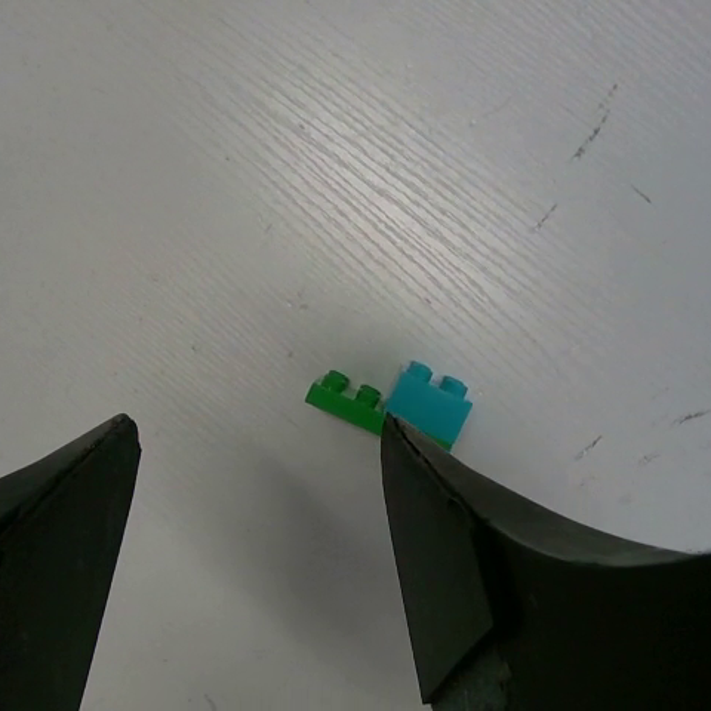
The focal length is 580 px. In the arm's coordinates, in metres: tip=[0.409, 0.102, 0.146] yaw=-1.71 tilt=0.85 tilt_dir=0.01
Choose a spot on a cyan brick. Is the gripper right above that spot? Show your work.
Cyan brick: at (428, 403)
Going straight down, the gripper lands at: (310, 390)
Offset right in the picture ≈ 0.049 m
Offset up in the picture ≈ -0.004 m
Picture right, in the arm's axes = (cos(yaw), sin(yaw)) = (cos(-1.71), sin(-1.71)) = (-0.139, -0.990)
Picture up, in the arm's axes = (-sin(yaw), cos(yaw)) = (0.990, -0.139)
Move = offset right × picture right + offset up × picture up = 0.049 × (-0.139, -0.990) + (-0.004) × (0.990, -0.139) = (-0.011, -0.048) m
Target = tip + move = (0.409, 0.102) + (-0.011, -0.048) = (0.398, 0.054) m
Distance to move = √((-0.011)² + (-0.048)²) = 0.049 m
Lined up (within 0.02 m)? 0.049 ≥ 0.02, so no
